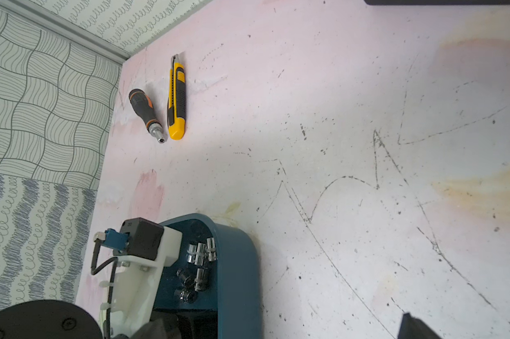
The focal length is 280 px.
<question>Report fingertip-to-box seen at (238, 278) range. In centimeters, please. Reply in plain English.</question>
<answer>17.3 cm in a straight line.</answer>
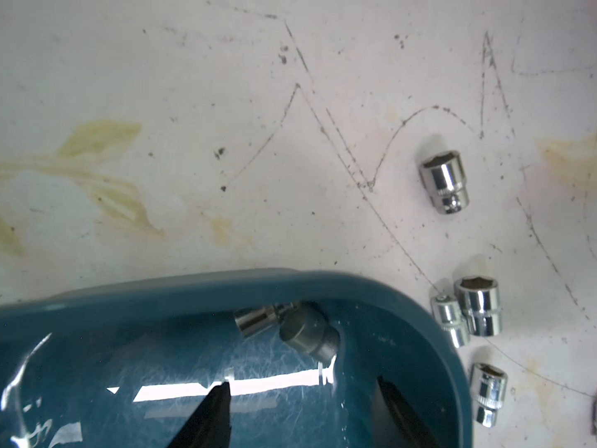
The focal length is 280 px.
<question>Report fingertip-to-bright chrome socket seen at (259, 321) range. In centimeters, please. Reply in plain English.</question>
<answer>3.8 cm in a straight line.</answer>
